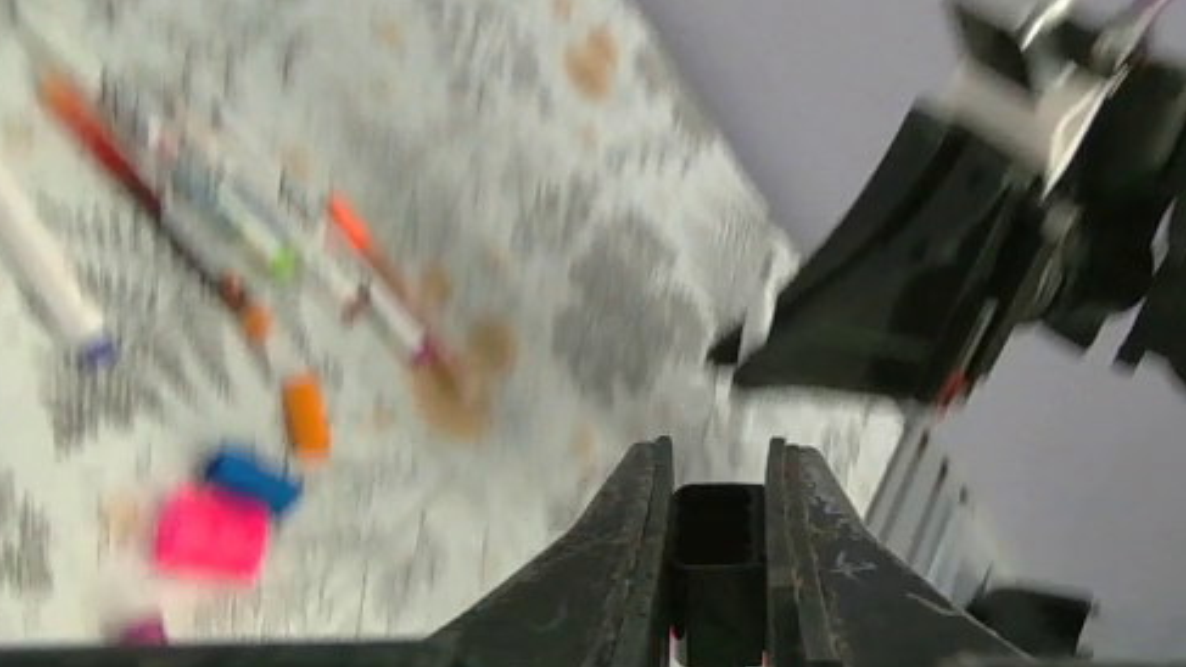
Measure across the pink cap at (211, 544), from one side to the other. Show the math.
Actual size ≈ 2.9 cm
Edge pixels: (207, 578), (218, 491)
Size in the image = √((218 − 207)² + (578 − 491)²) = 88 px
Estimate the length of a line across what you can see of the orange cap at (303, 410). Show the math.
Actual size ≈ 3.2 cm
Edge pixels: (297, 375), (313, 456)
Size in the image = √((313 − 297)² + (456 − 375)²) = 83 px
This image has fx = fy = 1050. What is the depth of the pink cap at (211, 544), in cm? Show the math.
Distance = focal length × actual size / size in the image = 1050 × 2.9 / 88 = 34.6 cm
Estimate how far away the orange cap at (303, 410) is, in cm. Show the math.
Distance = focal length × actual size / size in the image = 1050 × 3.2 / 83 = 40.5 cm
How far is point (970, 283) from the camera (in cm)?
38.4
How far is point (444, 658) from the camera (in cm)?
3.8
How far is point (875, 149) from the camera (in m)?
0.768
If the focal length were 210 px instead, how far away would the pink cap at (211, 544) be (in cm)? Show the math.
Distance = focal length × actual size / size in the image = 210 × 2.9 / 88 = 6.9 cm
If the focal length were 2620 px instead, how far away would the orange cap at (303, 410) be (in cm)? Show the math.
Distance = focal length × actual size / size in the image = 2620 × 3.2 / 83 = 101.0 cm
